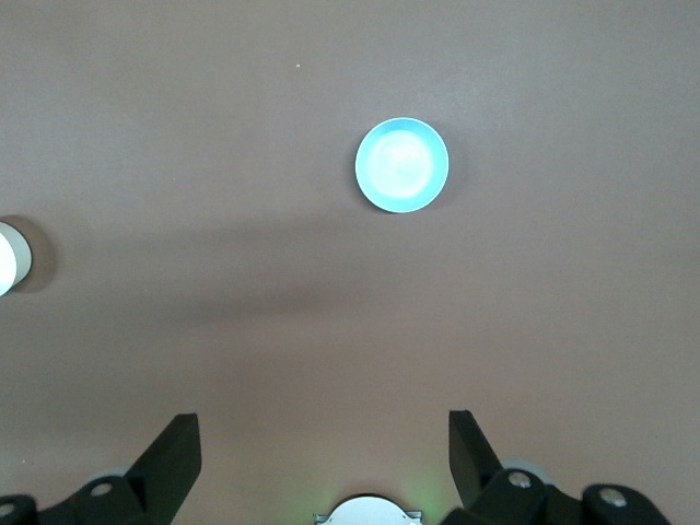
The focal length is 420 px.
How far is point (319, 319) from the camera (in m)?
0.64
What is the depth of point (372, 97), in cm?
56.9
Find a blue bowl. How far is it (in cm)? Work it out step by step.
Position in the image: (401, 165)
Edge pixels: (354, 165), (448, 165)
Size in the image = 448 − 354 = 94 px
Real size ≈ 12.6 cm
Distance from the camera = focal length × real size ÷ size in the image = 420 × 12.6 ÷ 94 = 56.3 cm
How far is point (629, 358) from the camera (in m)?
0.63
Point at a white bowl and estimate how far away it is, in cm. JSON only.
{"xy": [9, 258], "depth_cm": 58.5}
